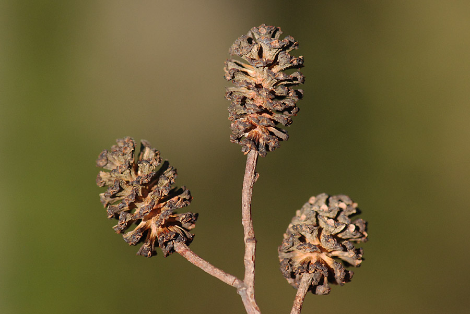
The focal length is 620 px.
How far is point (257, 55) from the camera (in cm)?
8.1
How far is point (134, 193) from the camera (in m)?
0.081
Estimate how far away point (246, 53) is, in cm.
8.1
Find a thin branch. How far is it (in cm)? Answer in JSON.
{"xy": [249, 226], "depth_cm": 8.0}
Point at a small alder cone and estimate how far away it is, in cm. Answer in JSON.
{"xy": [262, 88], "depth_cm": 8.1}
